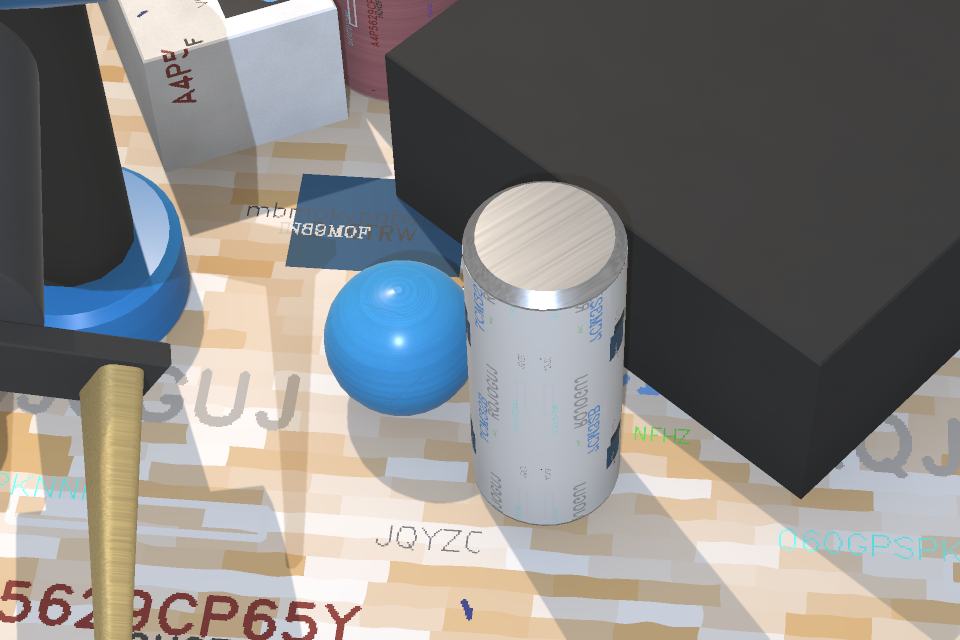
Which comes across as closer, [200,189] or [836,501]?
[836,501]

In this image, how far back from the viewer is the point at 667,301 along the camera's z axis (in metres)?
0.837

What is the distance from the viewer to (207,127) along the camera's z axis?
944 millimetres

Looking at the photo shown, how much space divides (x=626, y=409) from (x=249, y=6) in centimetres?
21.5

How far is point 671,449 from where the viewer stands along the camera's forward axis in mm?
869

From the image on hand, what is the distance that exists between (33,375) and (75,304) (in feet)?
1.171

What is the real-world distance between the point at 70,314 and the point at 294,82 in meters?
0.140

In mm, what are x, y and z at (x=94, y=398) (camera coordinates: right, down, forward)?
(-84, 17, 519)

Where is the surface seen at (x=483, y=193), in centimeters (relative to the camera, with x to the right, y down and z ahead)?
(0.1, -4.7, 89.0)

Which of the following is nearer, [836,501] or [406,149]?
[836,501]

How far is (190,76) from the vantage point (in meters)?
0.919

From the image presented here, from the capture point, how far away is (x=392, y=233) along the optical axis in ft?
3.064

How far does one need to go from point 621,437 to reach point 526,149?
0.112 metres

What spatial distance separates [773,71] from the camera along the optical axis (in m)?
0.869

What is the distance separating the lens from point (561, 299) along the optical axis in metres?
0.745

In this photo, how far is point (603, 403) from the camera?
799 mm

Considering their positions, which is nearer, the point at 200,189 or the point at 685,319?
the point at 685,319

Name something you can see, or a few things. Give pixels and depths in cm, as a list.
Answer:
- can [545, 349]: 76.2 cm
